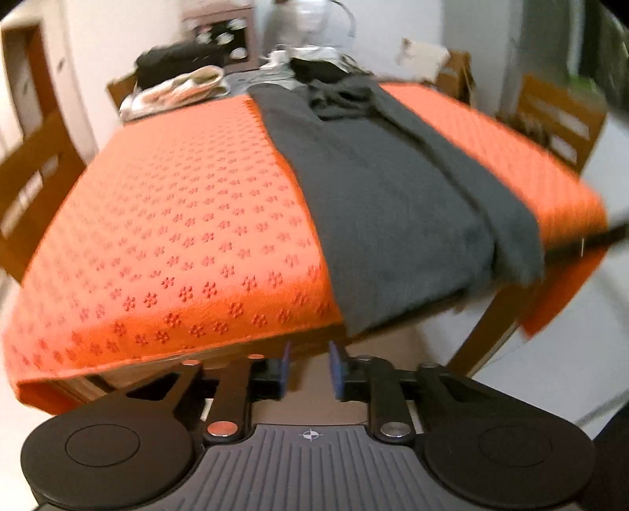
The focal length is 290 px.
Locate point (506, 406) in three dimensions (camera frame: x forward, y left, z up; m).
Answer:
(0.060, -0.052, -0.035)

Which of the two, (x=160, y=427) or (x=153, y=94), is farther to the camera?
(x=153, y=94)

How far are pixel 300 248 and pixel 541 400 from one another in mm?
1119

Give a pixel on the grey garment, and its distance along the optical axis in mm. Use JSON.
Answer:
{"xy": [397, 204], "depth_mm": 236}

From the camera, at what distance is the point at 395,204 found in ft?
0.772

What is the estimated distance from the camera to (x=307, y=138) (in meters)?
0.324

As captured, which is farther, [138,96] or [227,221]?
[138,96]

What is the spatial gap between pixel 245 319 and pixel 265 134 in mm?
304

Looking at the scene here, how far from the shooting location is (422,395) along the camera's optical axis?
0.077 m

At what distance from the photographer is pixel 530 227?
0.227 m

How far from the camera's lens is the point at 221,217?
0.821ft

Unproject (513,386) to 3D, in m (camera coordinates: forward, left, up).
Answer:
(0.810, -0.725, -0.404)

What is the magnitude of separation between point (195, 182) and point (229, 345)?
0.646 ft

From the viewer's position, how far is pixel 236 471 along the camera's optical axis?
0.153 ft

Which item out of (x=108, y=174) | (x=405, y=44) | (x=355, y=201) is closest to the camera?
(x=355, y=201)

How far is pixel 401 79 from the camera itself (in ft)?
2.137

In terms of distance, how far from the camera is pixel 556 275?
408 mm

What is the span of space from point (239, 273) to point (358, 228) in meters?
0.093

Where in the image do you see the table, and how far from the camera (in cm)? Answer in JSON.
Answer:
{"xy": [165, 244], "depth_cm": 23.1}
